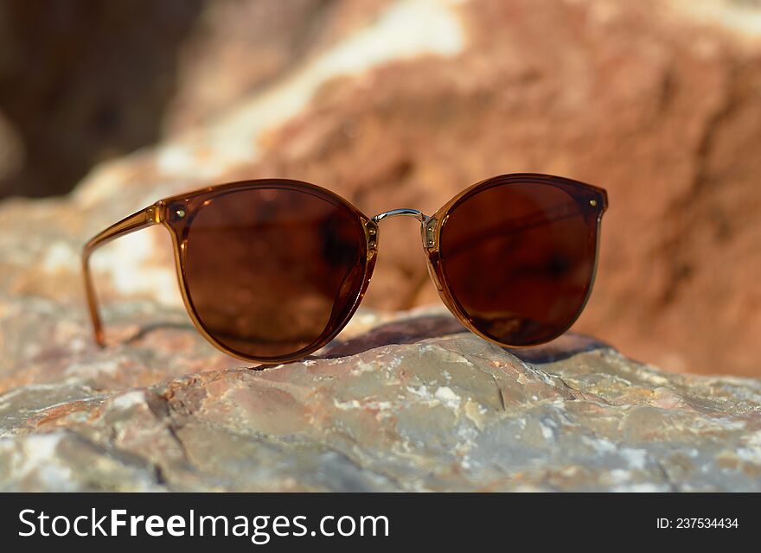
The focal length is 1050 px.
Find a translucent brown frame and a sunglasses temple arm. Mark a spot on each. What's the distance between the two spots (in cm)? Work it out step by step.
Translucent brown frame: pixel (372, 238), depth ≈ 32.7 cm
Sunglasses temple arm: pixel (105, 239), depth ≈ 34.8 cm
Offset across the image ≈ 8.9 cm
Depth offset = 34.8 - 32.7 = 2.1 cm
Straight-line distance = √(offset across the image² + depth offset²) = √(8.9² + 2.1²) = 9.1 cm
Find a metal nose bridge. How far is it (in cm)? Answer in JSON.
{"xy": [399, 213], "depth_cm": 33.0}
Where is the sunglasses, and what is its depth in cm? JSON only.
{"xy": [329, 260], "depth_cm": 33.5}
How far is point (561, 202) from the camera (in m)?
0.36
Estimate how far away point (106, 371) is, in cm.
34.7
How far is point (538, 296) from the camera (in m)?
0.36
